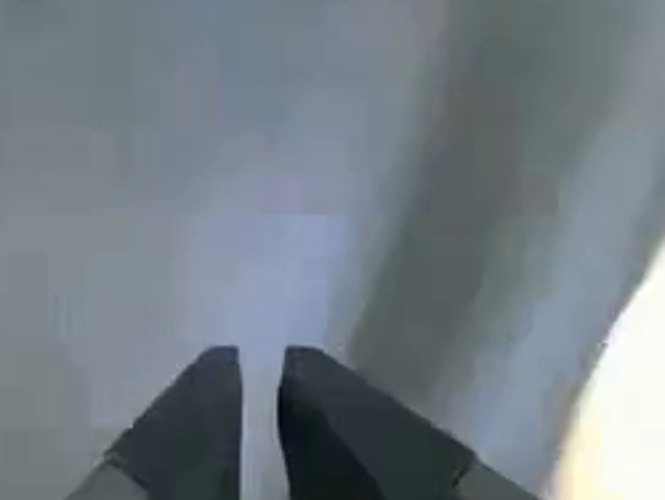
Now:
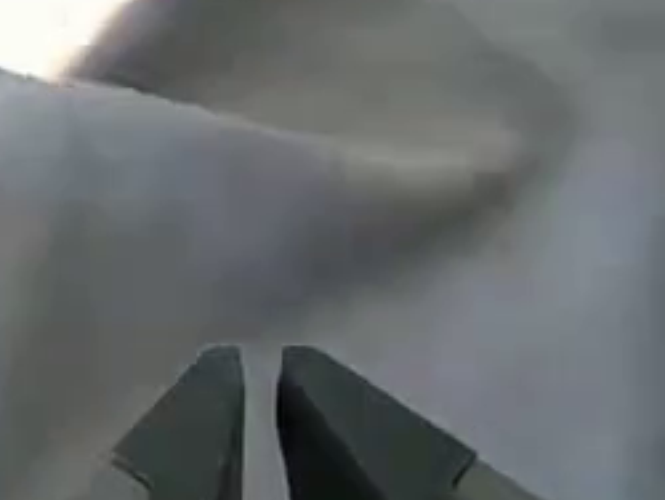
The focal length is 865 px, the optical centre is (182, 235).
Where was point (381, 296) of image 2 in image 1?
out of view
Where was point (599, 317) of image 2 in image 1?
out of view
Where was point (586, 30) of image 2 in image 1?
out of view
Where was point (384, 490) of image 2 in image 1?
on the gripper
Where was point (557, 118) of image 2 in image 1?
out of view
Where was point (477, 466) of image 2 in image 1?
on the gripper
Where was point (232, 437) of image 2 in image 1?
on the gripper
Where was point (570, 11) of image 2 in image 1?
out of view
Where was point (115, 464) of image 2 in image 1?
on the gripper
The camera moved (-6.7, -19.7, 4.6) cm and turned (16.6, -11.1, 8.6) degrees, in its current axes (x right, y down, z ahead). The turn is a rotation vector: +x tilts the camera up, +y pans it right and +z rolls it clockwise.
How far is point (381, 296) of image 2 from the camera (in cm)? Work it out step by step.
In image 1: out of view, so can't triangulate
Depth by eye ~ 24.5 cm
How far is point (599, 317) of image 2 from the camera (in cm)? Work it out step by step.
In image 1: out of view, so can't triangulate
Depth by eye ~ 23.9 cm
